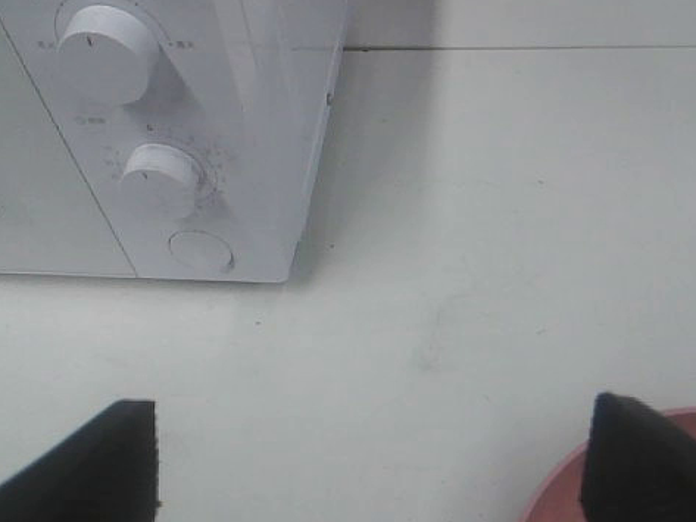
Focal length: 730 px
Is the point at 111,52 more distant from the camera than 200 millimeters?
Yes
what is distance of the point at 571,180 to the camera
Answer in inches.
18.8 inches
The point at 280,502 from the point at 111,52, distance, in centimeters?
22.2 centimeters
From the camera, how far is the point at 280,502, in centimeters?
36.6 centimeters
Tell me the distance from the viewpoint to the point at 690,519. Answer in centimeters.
8.7 centimeters
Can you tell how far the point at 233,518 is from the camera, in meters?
0.364 meters
